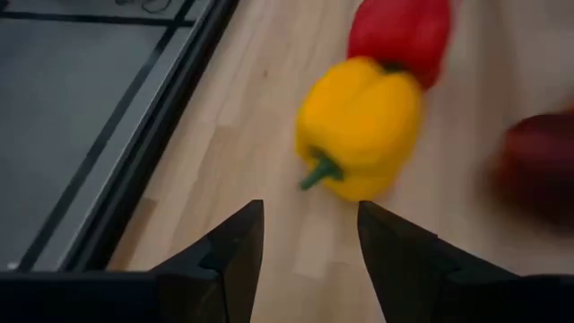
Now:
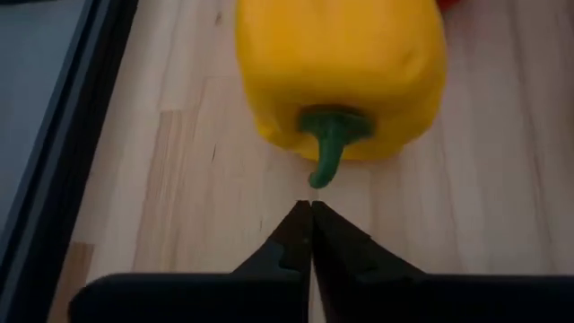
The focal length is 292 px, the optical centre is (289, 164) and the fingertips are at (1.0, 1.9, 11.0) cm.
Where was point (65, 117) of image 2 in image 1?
[155, 119]
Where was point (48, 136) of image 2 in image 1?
[142, 134]
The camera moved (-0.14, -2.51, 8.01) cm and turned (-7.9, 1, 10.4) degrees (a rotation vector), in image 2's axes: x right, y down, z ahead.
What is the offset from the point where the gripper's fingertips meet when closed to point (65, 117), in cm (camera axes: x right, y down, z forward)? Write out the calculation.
Match in image 1: (155, 119)
Lens distortion: small
With the camera's turn undone = (155, 119) rotated by (7.9, -1, -10.4) degrees = (135, 103)
Parallax in x = 135 - 65 = 70 px
Pixels from centre = 135 - 289 = -154 px
Depth = (focal length * move right - pixels from centre * move ahead) / parallax = (292 * (-0.14) - (-154) * 8.01) / 70 = (-40.88 - (-1233.54)) / 70 = 1192.66 / 70 = 17.0 cm
Right of the camera: about -13.2 cm
Down from the camera: about -2.8 cm
Offset = (right, down, depth) - fingertips = (-13.2, -2.8, 17.0) - (1.0, 1.9, 11.0) = (-14.2, -4.7, 6.0) cm
Between the fingers? no
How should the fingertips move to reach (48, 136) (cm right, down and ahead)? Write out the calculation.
Match in image 1: (142, 134)
Lens distortion: small
With the camera's turn undone = (142, 134) rotated by (7.9, -1, -10.4) degrees = (126, 121)
Parallax in x = 126 - 48 = 78 px
Pixels from centre = 126 - 289 = -163 px
Depth = (focal length * move right - pixels from centre * move ahead) / parallax = (292 * (-0.14) - (-163) * 8.01) / 78 = (-40.88 - (-1305.63)) / 78 = 1264.75 / 78 = 16.2 cm
Right of the camera: about -13.5 cm
Down from the camera: about -1.5 cm
Offset = (right, down, depth) - fingertips = (-13.5, -1.5, 16.2) - (1.0, 1.9, 11.0) = (-14.5, -3.4, 5.2) cm
Between the fingers? no
